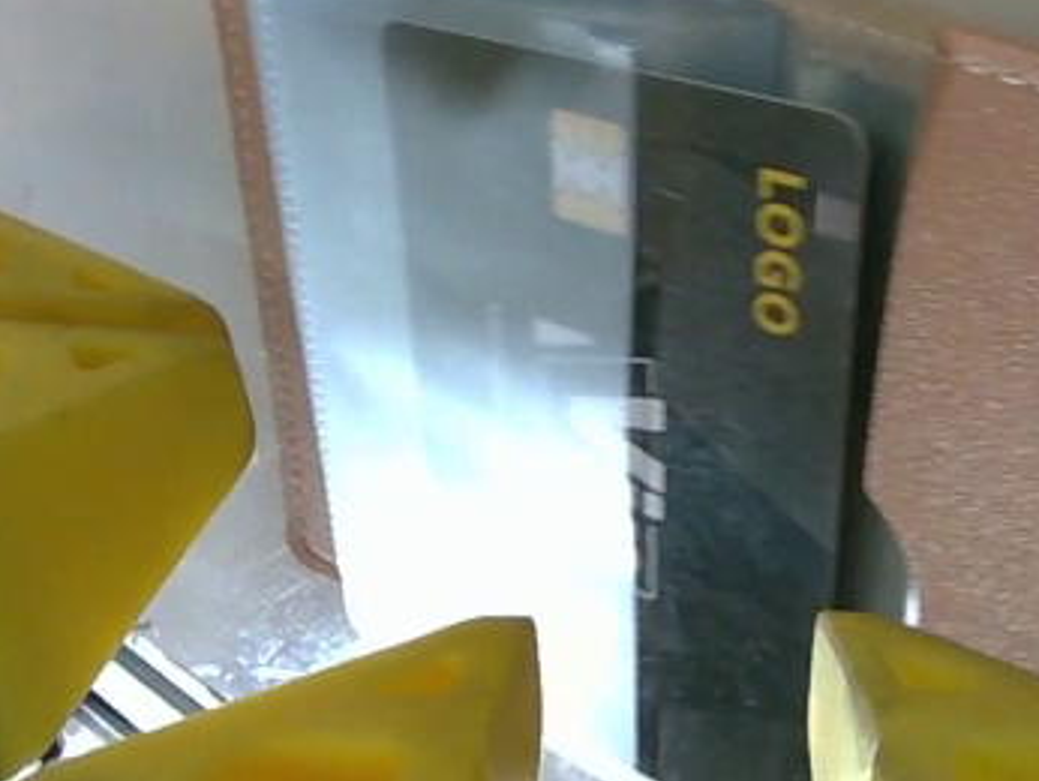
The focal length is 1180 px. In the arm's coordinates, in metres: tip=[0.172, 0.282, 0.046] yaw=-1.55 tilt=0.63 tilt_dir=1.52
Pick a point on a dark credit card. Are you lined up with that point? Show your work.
Dark credit card: at (644, 238)
Spot straight below the gripper: (817, 532)
Error right in the picture ≈ -0.017 m
Error up in the picture ≈ 0.026 m
Picture right, in the arm's axes = (cos(yaw), sin(yaw)) = (cos(-1.55), sin(-1.55)) = (0.021, -1.000)
Picture up, in the arm's axes = (-sin(yaw), cos(yaw)) = (1.000, 0.021)
Move = error right × picture right + error up × picture up = -0.017 × (0.021, -1.000) + 0.026 × (1.000, 0.021) = (0.026, 0.018) m
Target = tip + move = (0.172, 0.282) + (0.026, 0.018) = (0.198, 0.300) m
Distance to move = √(0.026² + 0.018²) = 0.032 m
Lined up (within 0.02 m)? 0.032 ≥ 0.02, so no
